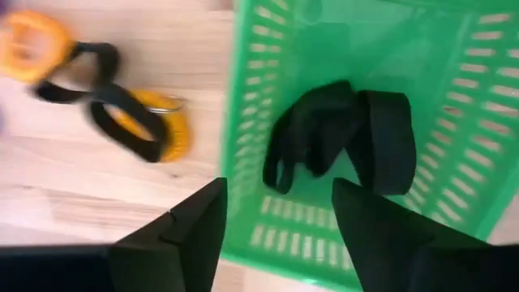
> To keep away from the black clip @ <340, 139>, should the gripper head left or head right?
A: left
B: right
A
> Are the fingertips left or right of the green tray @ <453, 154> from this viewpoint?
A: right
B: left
B
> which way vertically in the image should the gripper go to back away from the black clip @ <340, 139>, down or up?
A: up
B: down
B
